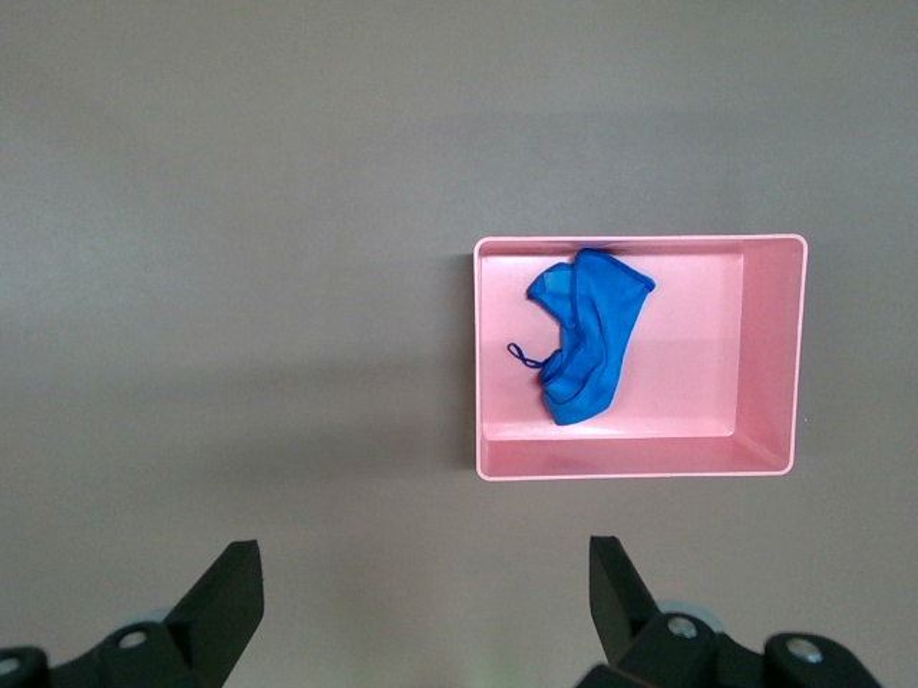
[INFO] estimated width of the pink tub: 33 centimeters
[INFO] lens-to-cloth distance: 60 centimeters
[INFO] measured depth of the pink tub: 65 centimeters
